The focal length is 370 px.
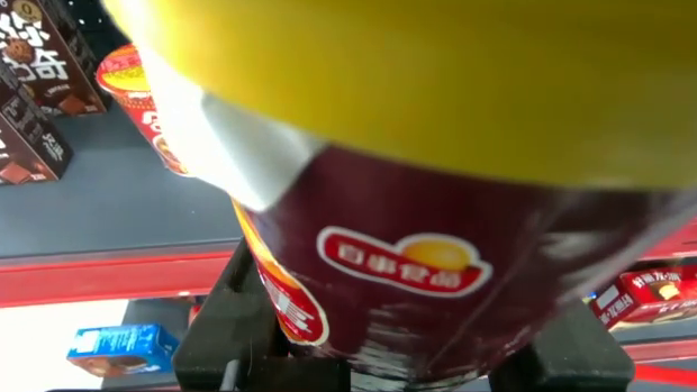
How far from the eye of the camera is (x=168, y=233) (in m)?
0.31

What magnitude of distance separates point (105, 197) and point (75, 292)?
87mm

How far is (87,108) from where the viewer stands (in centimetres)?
40.8

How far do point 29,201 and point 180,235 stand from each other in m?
0.15

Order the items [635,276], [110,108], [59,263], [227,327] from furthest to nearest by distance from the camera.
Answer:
[635,276] > [110,108] > [59,263] > [227,327]

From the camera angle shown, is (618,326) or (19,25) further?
(618,326)

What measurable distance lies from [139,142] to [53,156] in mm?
75

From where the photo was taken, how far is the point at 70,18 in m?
0.37

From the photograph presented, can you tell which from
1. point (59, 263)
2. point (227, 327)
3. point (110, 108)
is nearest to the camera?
point (227, 327)

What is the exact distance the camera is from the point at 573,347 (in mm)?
70

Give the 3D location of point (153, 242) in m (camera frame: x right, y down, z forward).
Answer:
(-0.163, 0.039, 0.308)

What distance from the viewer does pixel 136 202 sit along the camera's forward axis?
33.4 cm

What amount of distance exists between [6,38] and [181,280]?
28.9 cm

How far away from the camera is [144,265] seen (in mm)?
295

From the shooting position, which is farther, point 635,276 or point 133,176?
point 635,276

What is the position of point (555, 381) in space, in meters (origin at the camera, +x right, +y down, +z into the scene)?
(0.038, 0.034, 0.066)

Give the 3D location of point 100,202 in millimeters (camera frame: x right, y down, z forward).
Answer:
(-226, 6, 335)

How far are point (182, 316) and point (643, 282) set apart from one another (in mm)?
771

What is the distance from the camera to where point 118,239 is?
0.31 m

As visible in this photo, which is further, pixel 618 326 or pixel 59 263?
pixel 618 326

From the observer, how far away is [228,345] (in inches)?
2.77

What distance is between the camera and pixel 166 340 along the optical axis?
60.2 centimetres

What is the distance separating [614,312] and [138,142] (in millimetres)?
739
